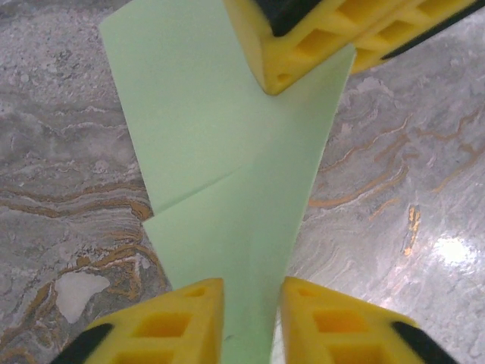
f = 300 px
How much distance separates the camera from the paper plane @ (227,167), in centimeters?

13.3 cm or so.

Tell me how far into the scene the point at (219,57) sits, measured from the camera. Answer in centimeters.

It's about 14.6 cm away.

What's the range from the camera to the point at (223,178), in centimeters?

It's 13.2 cm away.

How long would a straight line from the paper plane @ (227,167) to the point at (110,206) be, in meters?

About 0.054 m.

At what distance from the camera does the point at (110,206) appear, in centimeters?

13.0 cm, roughly.

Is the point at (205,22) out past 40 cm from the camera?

no

